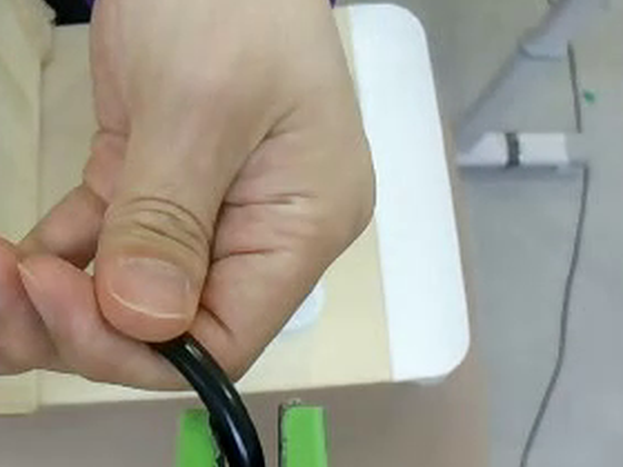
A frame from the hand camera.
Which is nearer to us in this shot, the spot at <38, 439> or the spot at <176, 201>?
spot at <176, 201>
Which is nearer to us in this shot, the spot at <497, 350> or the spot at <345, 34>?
spot at <345, 34>
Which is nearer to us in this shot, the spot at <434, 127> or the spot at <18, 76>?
spot at <18, 76>
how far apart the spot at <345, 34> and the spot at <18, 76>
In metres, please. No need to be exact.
0.17
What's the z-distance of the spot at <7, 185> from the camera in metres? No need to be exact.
0.33
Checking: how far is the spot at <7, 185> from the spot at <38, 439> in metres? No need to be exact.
0.15
